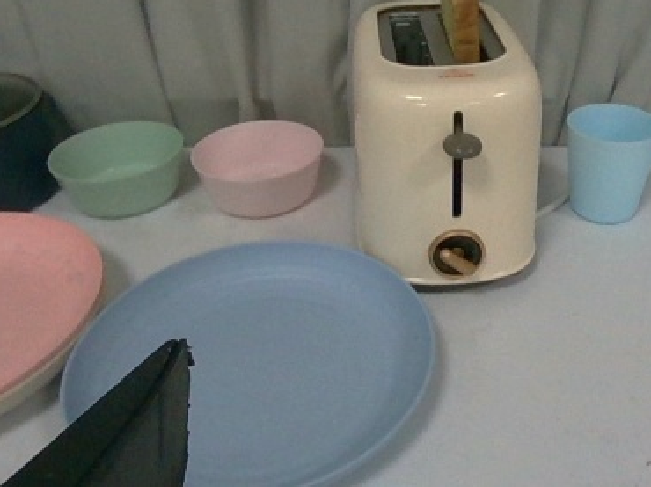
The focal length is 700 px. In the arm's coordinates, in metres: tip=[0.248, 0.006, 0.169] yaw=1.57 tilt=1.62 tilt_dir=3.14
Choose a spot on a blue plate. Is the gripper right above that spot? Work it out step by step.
Blue plate: at (312, 341)
Spot straight below the gripper: below the image
Gap right in the image ≈ -0.066 m
Gap up in the image ≈ 0.291 m
Image right, in the arm's axes = (cos(yaw), sin(yaw)) = (cos(1.57), sin(1.57)) = (0.001, 1.000)
Image up, in the arm's axes = (-sin(yaw), cos(yaw)) = (-1.000, 0.001)
Move = gap right · image right + gap up · image up = -0.066 · (0.001, 1.000) + 0.291 · (-1.000, 0.001) = (-0.291, -0.066) m
New position = tip + move = (0.248, 0.006) + (-0.291, -0.066) = (-0.043, -0.060) m
Length of the move = √((-0.291)² + (-0.066)²) = 0.298 m
Lined up (within 0.02 m)? 0.298 ≥ 0.02, so no
